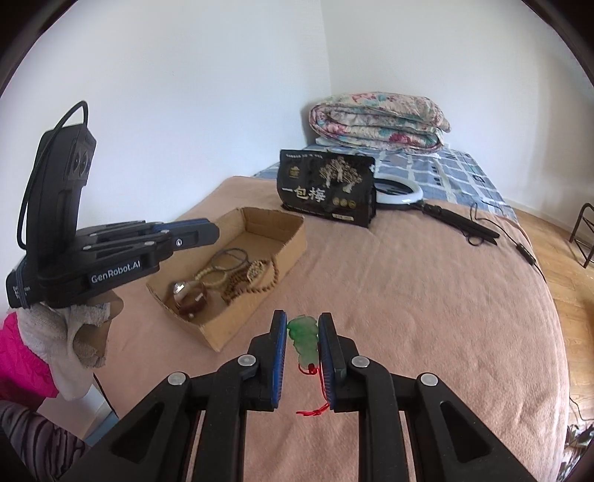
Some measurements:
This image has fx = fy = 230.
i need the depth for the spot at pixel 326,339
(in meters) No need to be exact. around 0.10 m
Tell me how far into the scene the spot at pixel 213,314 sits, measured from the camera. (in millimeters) around 331 mm
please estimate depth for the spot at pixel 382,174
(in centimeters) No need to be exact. around 71 cm
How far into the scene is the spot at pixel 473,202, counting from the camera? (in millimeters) around 570 mm
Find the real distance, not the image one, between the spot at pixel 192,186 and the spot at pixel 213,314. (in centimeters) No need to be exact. around 49 cm
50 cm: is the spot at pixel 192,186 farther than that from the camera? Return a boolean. true
